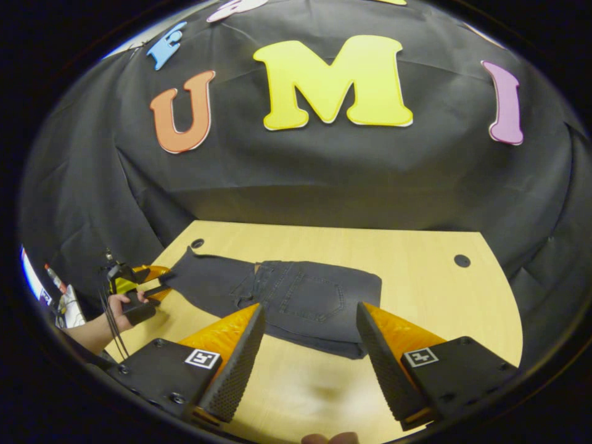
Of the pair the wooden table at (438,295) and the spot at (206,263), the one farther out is the spot at (206,263).
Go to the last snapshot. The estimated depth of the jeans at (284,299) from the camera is 37 cm.
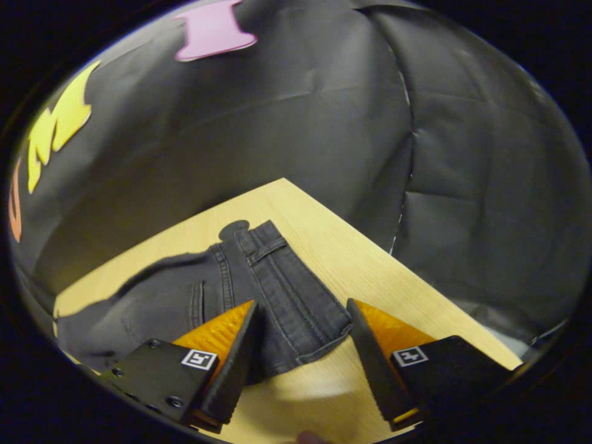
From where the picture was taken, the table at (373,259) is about 18 cm away.
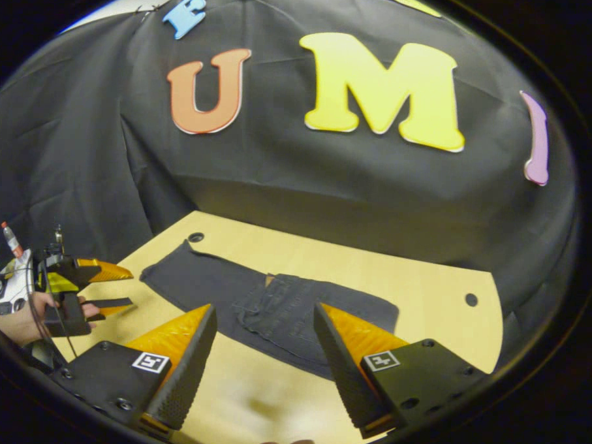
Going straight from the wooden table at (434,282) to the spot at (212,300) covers 58 cm.
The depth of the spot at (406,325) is 36 cm.
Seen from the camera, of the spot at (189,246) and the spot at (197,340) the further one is the spot at (189,246).
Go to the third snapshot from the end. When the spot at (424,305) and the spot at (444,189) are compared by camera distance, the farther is the spot at (444,189).
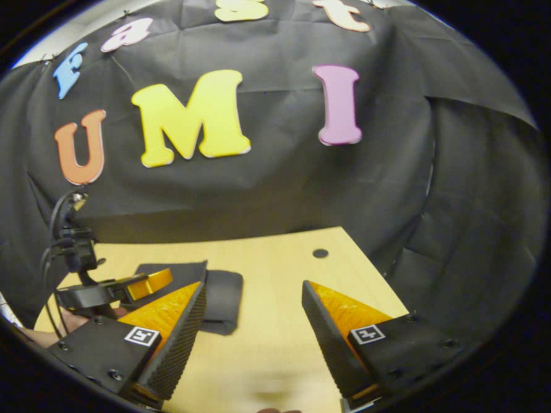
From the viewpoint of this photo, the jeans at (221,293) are 45 cm away.
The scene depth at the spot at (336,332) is 8 cm.
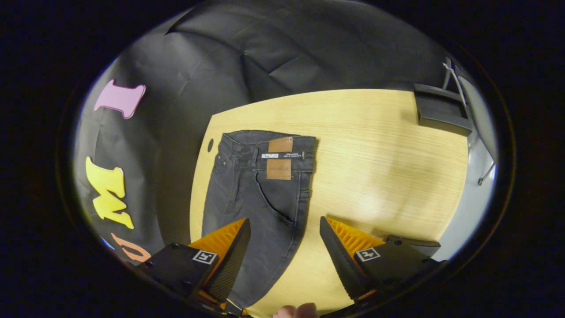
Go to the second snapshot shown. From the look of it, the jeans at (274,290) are 17 cm from the camera.
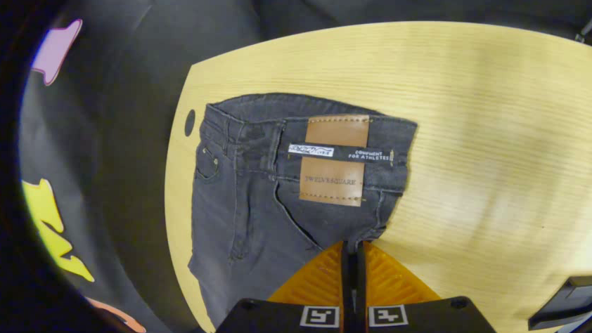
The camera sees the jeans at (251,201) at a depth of 24 cm.
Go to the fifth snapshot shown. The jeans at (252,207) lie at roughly 25 cm from the camera.
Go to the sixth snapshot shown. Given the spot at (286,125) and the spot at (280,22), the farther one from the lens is the spot at (280,22).
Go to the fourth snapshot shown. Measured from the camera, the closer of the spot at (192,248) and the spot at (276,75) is the spot at (276,75).
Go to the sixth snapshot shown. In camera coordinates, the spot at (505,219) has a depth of 9 cm.
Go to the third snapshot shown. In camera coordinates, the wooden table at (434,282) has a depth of 47 cm.
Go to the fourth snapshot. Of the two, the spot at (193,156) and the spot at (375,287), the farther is the spot at (193,156).
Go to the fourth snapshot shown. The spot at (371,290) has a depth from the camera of 46 cm.
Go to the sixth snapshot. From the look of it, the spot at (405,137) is 14 cm from the camera.
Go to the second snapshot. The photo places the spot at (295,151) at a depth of 41 cm.
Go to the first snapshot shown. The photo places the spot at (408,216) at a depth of 52 cm.
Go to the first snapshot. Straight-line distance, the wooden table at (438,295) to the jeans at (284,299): 36 cm.
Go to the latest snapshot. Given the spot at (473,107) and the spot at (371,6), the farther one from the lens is the spot at (371,6).
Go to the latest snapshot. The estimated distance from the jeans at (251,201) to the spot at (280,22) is 57 cm.
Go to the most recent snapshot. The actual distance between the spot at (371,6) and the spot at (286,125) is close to 64 cm.
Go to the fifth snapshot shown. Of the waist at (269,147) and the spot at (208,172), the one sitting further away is the spot at (208,172).
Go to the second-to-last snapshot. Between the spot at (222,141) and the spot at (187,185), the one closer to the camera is the spot at (222,141).
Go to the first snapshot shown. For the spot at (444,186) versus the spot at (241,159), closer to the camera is the spot at (444,186).
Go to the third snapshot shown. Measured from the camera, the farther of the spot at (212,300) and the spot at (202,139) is the spot at (202,139).
